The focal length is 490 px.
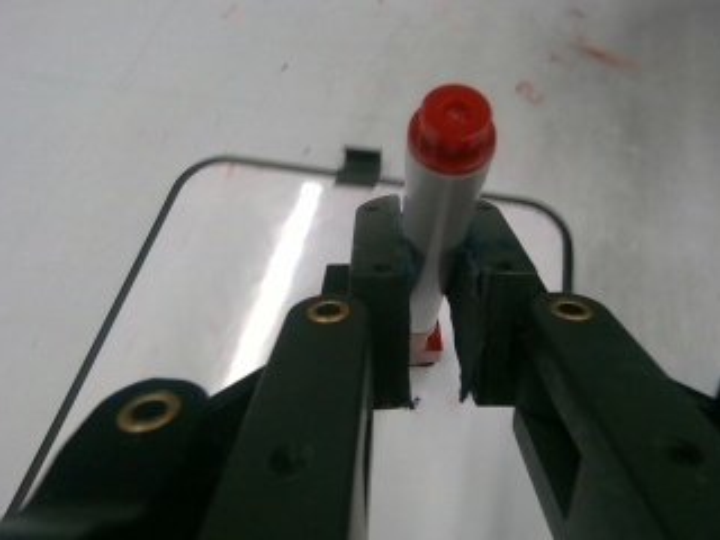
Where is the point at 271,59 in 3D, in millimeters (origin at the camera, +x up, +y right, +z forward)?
(105, -44, 246)

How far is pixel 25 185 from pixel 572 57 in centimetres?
25.6

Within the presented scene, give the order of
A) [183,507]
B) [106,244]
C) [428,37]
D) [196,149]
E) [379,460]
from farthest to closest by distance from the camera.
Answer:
[428,37] > [196,149] > [106,244] > [379,460] > [183,507]

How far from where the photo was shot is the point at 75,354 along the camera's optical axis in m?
0.18

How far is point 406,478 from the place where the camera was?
146 mm

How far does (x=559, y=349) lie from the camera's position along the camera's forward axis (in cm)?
6.6

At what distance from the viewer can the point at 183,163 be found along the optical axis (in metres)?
0.22

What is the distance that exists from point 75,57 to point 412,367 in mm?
235

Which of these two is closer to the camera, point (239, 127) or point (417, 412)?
point (417, 412)

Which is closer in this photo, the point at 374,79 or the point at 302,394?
the point at 302,394

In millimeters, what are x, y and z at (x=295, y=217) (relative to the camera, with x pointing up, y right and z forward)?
(21, -25, 195)

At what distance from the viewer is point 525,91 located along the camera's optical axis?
0.22 m

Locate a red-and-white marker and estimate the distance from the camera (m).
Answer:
(444, 192), 0.079 m

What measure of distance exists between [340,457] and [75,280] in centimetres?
17.9

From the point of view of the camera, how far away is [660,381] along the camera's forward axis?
0.190 feet

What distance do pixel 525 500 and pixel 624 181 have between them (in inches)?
5.25

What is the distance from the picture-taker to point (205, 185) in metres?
0.21

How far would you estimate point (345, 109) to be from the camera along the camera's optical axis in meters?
0.23
